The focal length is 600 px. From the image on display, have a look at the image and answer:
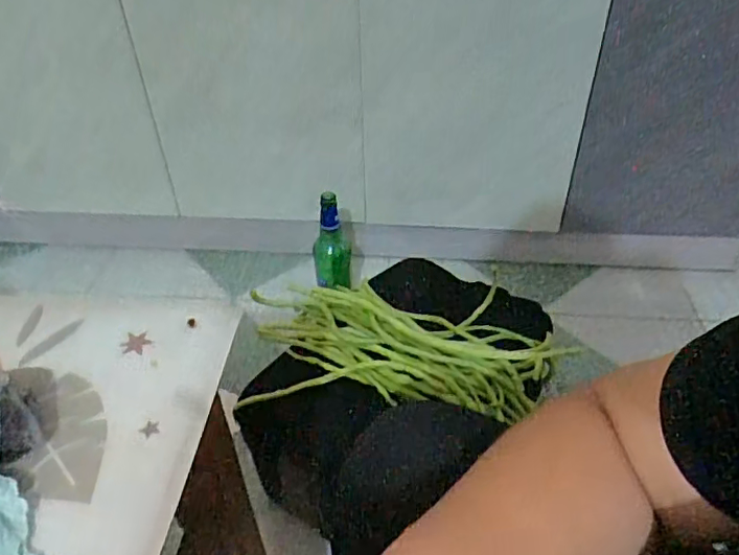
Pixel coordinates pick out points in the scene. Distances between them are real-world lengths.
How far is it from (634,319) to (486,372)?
0.546 m

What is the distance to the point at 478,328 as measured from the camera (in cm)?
77.3

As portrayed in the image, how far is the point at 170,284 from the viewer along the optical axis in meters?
1.216

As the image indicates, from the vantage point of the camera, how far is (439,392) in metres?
0.718

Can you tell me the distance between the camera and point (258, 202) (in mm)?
1177

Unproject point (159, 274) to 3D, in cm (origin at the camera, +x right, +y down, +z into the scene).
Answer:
(-42.2, -0.6, 121.8)

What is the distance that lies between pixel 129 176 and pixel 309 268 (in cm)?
39.8

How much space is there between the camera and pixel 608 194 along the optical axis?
1078 mm

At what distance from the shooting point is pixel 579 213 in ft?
3.663

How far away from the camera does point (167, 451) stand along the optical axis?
33.8 centimetres

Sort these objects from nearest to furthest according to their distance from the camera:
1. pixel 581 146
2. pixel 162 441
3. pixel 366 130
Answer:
1. pixel 162 441
2. pixel 366 130
3. pixel 581 146

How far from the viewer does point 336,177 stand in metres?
1.084

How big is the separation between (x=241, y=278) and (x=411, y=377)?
0.620m

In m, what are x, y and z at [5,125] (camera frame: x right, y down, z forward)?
(-0.688, -0.287, 1.156)

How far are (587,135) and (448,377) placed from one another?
539mm

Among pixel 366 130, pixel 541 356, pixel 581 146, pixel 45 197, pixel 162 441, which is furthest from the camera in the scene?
pixel 45 197

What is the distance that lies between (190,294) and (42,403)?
891mm

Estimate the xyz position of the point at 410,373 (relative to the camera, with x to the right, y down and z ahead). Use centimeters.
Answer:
(4.9, 11.5, 71.5)

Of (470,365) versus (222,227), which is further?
(222,227)

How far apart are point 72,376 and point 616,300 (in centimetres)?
100.5

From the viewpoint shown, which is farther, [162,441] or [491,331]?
[491,331]

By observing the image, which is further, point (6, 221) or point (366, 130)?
point (6, 221)

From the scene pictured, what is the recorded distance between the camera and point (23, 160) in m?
1.219
